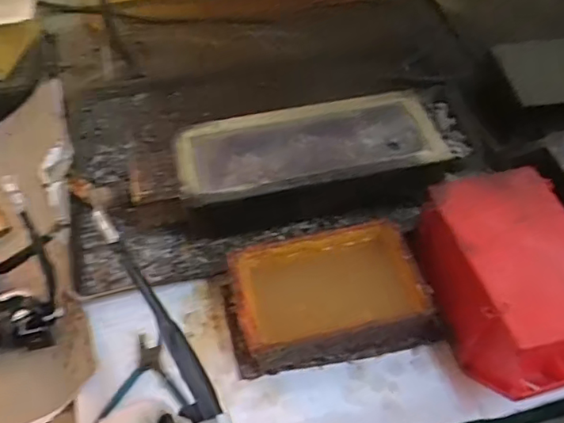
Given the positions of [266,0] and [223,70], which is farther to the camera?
[266,0]

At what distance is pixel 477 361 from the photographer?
56.3 centimetres

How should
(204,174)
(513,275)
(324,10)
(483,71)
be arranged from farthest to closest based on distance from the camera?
(324,10)
(483,71)
(204,174)
(513,275)

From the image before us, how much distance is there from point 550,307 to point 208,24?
81.0cm

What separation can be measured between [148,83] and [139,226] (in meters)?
0.326

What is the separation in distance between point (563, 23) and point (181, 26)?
0.806 m

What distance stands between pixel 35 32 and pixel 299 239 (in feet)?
2.051

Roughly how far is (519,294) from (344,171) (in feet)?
0.817

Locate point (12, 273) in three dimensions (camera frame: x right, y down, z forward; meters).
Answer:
(-0.347, 0.080, 0.699)

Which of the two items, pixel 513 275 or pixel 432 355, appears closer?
pixel 513 275

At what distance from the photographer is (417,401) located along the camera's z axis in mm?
584

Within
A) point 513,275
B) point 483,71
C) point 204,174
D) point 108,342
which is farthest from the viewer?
point 483,71

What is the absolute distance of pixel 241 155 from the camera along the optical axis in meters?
0.707

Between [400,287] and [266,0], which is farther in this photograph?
[266,0]

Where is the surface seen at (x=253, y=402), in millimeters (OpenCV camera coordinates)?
(-30, 200, 572)

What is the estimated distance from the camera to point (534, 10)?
1267 millimetres

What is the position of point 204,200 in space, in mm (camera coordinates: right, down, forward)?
(-93, -14, 657)

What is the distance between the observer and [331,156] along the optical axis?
66.9 cm

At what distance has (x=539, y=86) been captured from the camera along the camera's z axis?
88.5 centimetres

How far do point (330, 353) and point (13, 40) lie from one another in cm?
70.7

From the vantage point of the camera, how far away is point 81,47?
1.010 m

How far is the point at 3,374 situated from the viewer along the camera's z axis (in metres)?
0.634

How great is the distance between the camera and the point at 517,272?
551 mm
